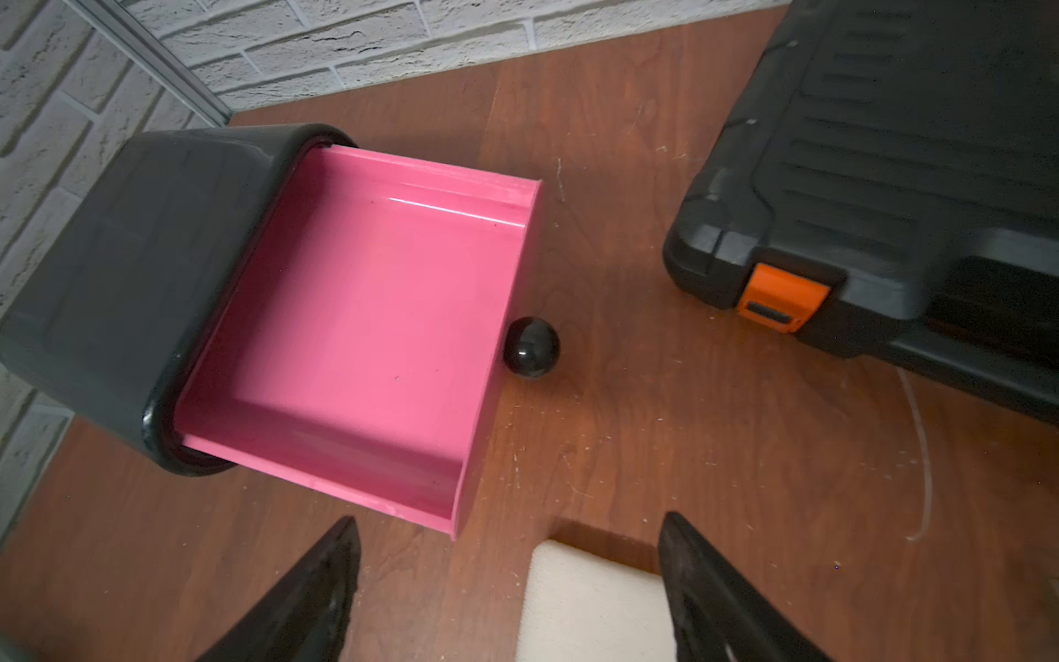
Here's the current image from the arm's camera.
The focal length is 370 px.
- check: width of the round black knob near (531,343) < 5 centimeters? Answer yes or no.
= yes
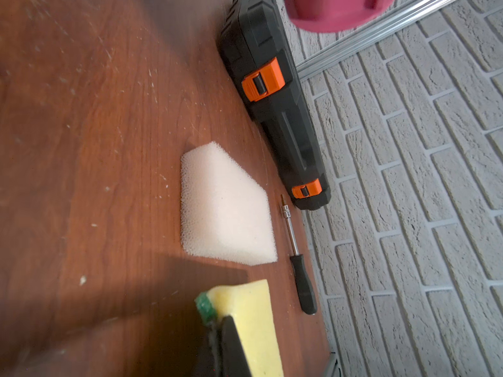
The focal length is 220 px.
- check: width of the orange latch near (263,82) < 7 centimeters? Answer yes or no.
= yes
